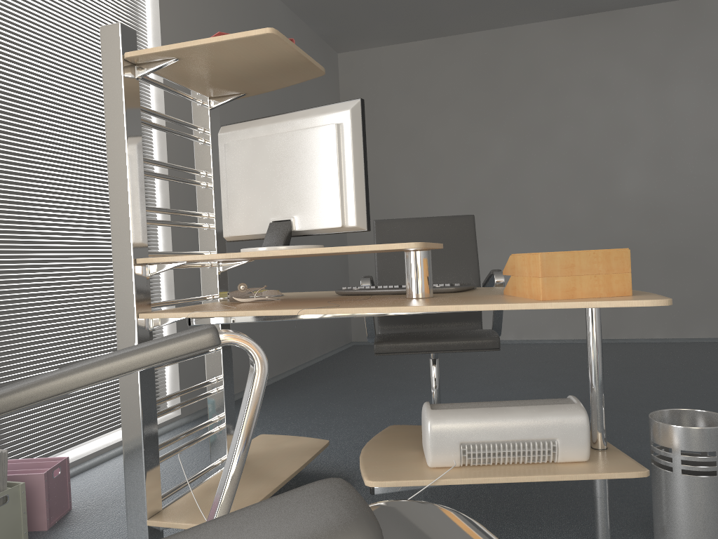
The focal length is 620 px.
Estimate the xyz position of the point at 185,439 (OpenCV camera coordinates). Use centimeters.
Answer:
(-87, 85, 312)

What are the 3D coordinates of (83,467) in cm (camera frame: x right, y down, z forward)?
(-119, 86, 270)

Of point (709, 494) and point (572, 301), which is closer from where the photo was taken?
point (572, 301)

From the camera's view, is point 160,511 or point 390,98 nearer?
point 160,511

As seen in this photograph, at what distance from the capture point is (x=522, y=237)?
5.88m

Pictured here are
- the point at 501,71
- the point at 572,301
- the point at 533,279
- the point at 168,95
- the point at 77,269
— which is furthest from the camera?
the point at 501,71

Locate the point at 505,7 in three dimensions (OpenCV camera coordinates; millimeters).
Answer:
(1276, -2276, 5403)

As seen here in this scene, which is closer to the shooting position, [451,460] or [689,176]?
[451,460]

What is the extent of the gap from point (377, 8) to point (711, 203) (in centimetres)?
334

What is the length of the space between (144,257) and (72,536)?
0.97 meters

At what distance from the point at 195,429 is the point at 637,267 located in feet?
15.4

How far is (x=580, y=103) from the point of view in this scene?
5.70 metres

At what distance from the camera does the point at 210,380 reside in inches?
87.0

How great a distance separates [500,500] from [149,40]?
295 centimetres

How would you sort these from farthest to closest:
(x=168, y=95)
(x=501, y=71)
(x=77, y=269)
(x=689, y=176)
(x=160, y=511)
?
(x=501, y=71) > (x=689, y=176) > (x=168, y=95) > (x=77, y=269) > (x=160, y=511)

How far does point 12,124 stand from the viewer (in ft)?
8.31

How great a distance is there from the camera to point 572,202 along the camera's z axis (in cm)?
574

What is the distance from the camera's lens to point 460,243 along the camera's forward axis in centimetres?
293

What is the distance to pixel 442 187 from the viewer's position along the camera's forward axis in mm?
6096

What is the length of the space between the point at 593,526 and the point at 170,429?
7.27ft

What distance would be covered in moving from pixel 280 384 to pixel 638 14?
176 inches

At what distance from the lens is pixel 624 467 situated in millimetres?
1617

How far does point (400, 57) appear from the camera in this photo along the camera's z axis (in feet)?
20.3
